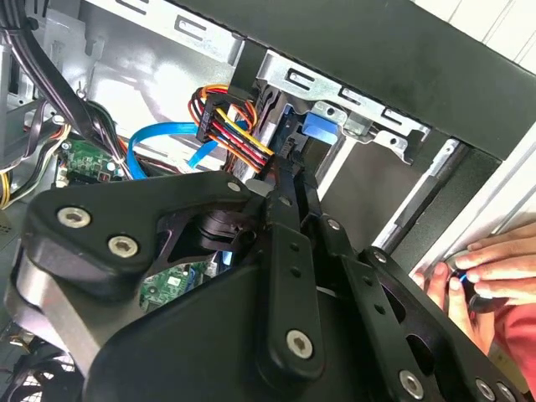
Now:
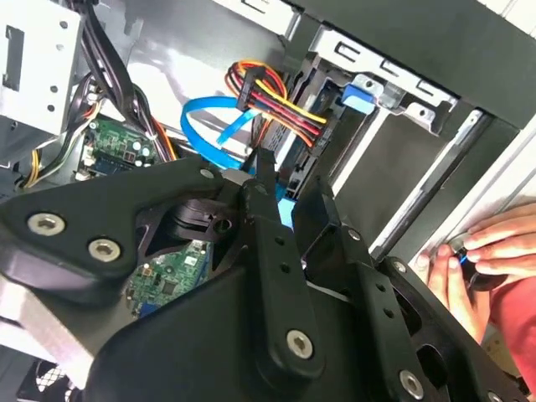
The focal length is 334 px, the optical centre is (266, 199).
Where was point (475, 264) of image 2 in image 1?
[474, 285]
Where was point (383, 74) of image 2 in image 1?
[342, 102]
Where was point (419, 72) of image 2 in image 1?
[382, 100]
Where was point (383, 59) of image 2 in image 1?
[341, 87]
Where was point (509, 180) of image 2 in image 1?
[509, 196]
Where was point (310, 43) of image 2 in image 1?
[257, 71]
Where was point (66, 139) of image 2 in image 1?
[39, 159]
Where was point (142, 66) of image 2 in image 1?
[115, 84]
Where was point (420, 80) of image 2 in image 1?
[384, 108]
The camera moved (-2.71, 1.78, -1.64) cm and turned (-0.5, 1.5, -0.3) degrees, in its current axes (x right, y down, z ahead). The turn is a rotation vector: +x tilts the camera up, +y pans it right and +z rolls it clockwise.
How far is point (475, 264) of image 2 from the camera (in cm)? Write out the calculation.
Same point in image 1: (474, 285)
Lens distortion: small
Without the rotation = (474, 285) rotated by (0.5, -1.5, 0.3) degrees = (461, 282)
Shift in y = 282 - 264 = 18 px
Pixels from centre = 282 - 199 = 83 px
Depth = (focal length * move down - pixels from centre * move ahead) / shift = (334 * 1.78 - 83 * (-1.64)) / 18 = (594.52 - (-136.12)) / 18 = 730.64 / 18 = 40.6 cm
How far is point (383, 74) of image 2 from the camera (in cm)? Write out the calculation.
Same point in image 1: (342, 102)
Lens distortion: small
Without the rotation = (342, 102) rotated by (0.5, -1.5, 0.3) degrees = (334, 100)
Shift in x = 334 - 383 = -49 px
Pixels from centre = 334 - 266 = 68 px
Depth = (focal length * move right - pixels from centre * move ahead) / shift = (334 * (-2.71) - 68 * (-1.64)) / (-49) = (-905.14 - (-111.52)) / (-49) = -793.62 / (-49) = 16.2 cm
